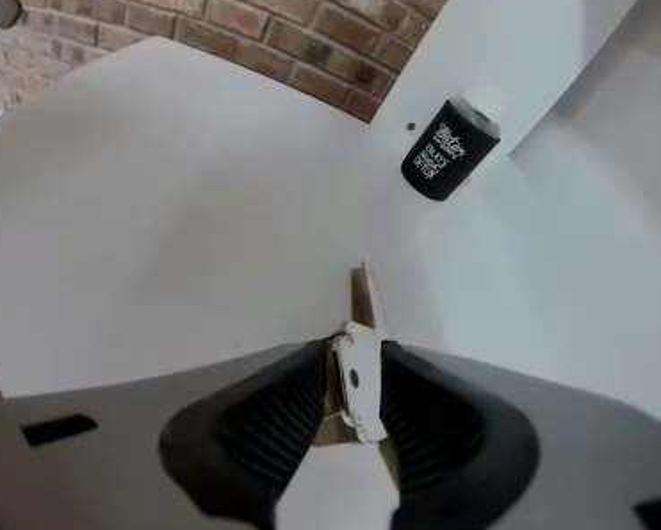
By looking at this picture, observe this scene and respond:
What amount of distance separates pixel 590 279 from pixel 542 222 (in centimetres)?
12.4

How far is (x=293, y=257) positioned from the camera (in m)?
0.192

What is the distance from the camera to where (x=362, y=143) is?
32.9cm

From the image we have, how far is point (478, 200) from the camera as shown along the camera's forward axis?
0.373 metres

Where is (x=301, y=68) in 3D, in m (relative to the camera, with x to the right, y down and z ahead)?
(-0.059, -0.350, 0.406)

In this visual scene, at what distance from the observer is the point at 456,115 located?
0.790ft

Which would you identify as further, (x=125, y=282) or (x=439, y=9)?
(x=439, y=9)

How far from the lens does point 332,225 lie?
0.225 m

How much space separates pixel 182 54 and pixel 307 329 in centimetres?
37.5

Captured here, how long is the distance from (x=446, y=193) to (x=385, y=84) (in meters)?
0.273

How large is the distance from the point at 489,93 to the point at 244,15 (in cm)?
41.7

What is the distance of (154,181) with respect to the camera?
6.76 inches

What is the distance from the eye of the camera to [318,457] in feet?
0.429

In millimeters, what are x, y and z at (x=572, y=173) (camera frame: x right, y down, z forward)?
(387, -129, 315)

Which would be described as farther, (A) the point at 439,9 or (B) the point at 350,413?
(A) the point at 439,9

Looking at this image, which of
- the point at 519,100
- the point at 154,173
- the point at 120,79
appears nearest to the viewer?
the point at 154,173

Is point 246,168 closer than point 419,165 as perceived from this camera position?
Yes

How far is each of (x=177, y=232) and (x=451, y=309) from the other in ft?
0.741

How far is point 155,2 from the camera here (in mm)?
297

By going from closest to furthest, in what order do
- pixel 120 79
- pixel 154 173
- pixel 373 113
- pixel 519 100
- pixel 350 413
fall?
pixel 350 413 → pixel 154 173 → pixel 120 79 → pixel 519 100 → pixel 373 113

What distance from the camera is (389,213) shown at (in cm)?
26.8

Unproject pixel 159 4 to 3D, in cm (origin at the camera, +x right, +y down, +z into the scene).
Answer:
(-32.6, -43.9, 30.1)

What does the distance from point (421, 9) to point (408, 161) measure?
0.287m
